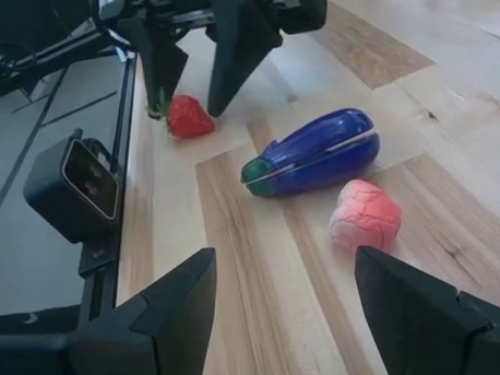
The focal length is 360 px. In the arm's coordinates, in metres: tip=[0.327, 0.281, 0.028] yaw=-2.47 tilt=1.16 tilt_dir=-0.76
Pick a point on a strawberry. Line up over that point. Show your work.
Strawberry: pixel (190, 124)
Where the gripper would land: (316, 324)
Error right in the image ≈ -0.071 m
Error up in the image ≈ 0.158 m
Image right, in the arm's axes = (cos(yaw), sin(yaw)) = (cos(-2.47), sin(-2.47)) = (-0.783, -0.622)
Image up, in the arm's axes = (-sin(yaw), cos(yaw)) = (0.622, -0.783)
Move = error right × image right + error up × image up = -0.071 × (-0.783, -0.622) + 0.158 × (0.622, -0.783) = (0.154, -0.080) m
New position = tip + move = (0.327, 0.281) + (0.154, -0.080) = (0.481, 0.201) m
Length of the move = √(0.154² + (-0.080)²) = 0.174 m
Lined up to begin with (within 0.02 m)? 0.174 ≥ 0.02, so no
